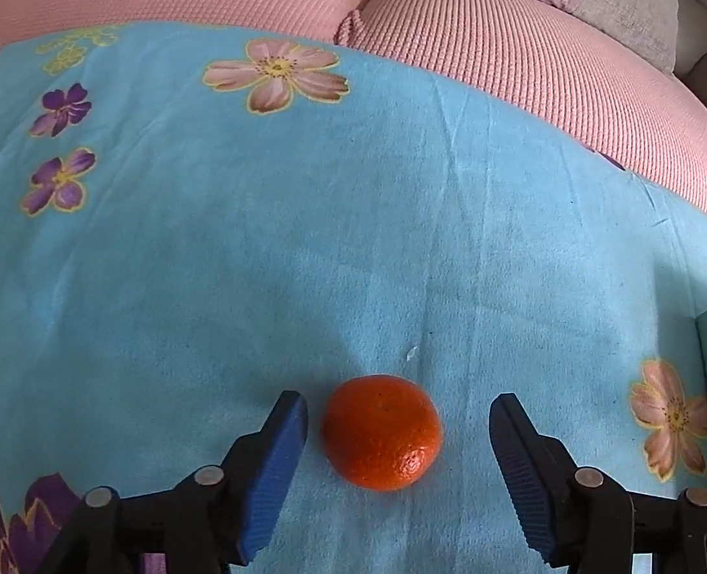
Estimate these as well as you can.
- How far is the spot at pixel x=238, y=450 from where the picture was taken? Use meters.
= 0.087
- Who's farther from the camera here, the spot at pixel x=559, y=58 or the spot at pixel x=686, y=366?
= spot at pixel x=559, y=58
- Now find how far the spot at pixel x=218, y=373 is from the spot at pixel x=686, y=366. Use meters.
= 0.260
